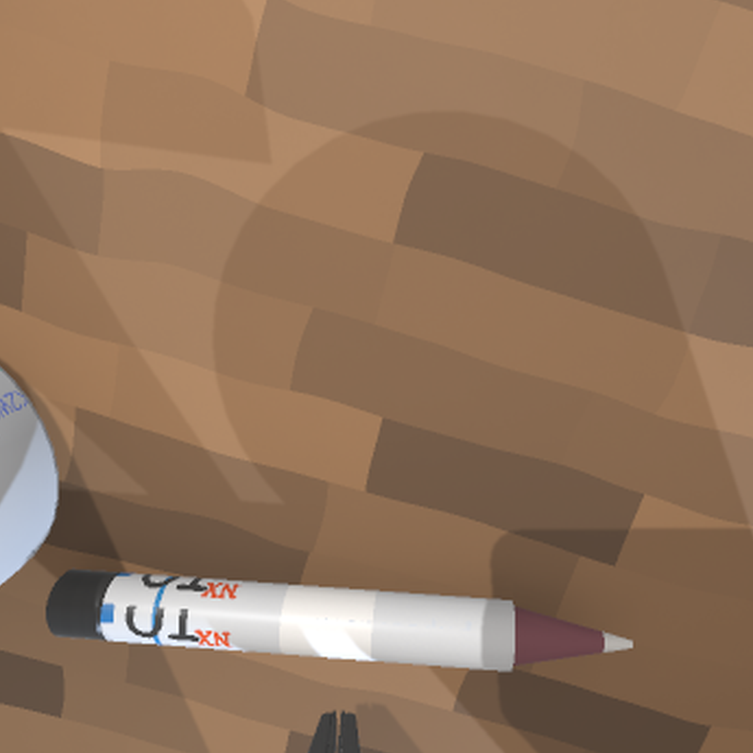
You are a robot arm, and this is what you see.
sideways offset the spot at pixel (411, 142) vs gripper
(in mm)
right by 16 millimeters
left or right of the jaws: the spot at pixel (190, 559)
left
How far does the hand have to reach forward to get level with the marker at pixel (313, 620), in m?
0.005 meters
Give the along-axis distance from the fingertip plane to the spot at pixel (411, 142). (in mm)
28 millimeters
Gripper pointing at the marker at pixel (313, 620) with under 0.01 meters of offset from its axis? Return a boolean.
false
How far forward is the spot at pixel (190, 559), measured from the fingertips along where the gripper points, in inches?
0.9 inches
